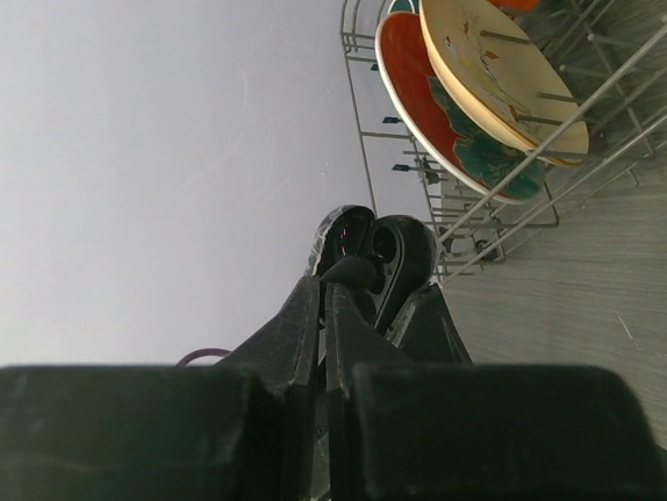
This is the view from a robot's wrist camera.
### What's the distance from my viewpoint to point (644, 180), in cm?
40.3 centimeters or so.

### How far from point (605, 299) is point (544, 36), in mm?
Approximately 275 millimeters.

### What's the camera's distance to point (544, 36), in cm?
The depth is 46.5 centimeters.

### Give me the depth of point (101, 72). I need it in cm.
It's about 61.5 centimeters away.

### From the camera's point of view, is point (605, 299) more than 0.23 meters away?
Yes

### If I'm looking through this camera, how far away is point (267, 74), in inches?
Depth: 27.0 inches.

